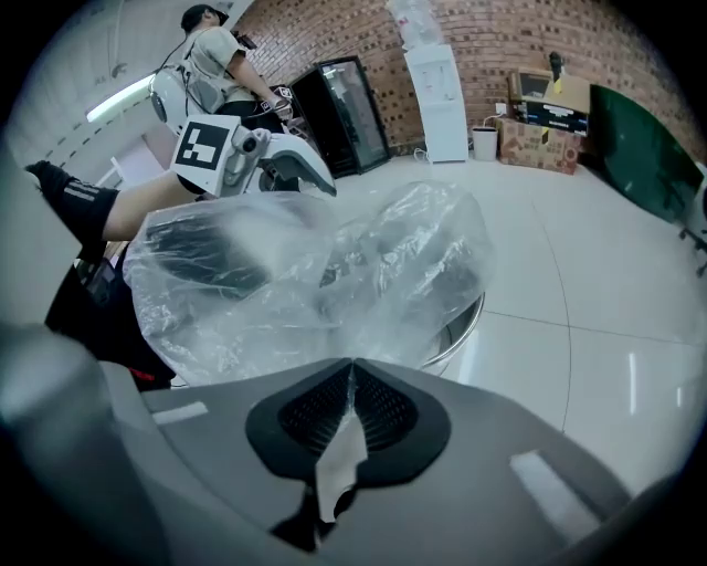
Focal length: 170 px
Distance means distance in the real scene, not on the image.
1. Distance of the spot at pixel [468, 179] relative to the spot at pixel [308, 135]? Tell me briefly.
Just about 1.611 m.
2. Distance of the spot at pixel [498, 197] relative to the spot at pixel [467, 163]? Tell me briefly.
Just about 0.561 m.
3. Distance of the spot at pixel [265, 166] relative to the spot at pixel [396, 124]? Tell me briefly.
Just about 1.759 m.
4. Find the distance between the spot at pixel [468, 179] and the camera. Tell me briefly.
0.813 m or so.
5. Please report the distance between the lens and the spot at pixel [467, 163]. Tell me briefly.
I'd estimate 0.959 m.
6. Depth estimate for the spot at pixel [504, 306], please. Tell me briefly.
0.378 m, roughly.
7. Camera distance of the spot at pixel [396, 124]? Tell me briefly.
The spot at pixel [396, 124] sits about 1.234 m away.
